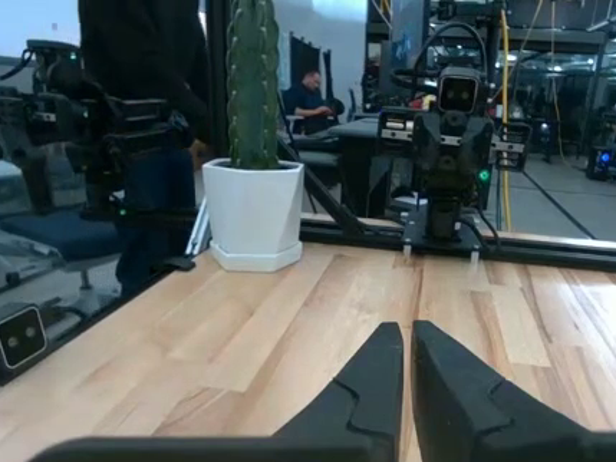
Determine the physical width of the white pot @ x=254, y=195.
Roughly 123mm.
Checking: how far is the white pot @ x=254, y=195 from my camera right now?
The white pot @ x=254, y=195 sits about 600mm away.
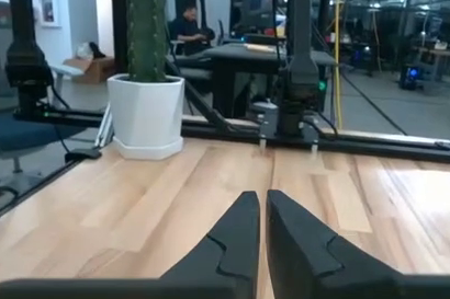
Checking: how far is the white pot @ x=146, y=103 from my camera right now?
The white pot @ x=146, y=103 sits about 605mm away.
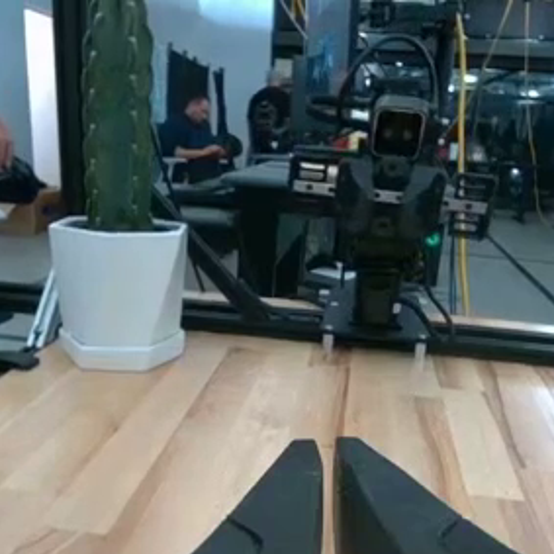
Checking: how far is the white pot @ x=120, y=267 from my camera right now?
The white pot @ x=120, y=267 sits about 600mm away.
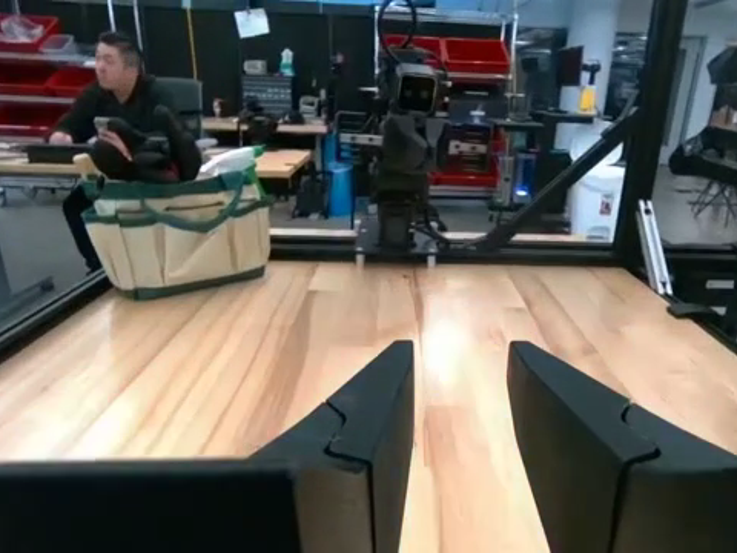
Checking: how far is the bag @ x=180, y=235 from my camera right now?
The bag @ x=180, y=235 sits about 579mm away.
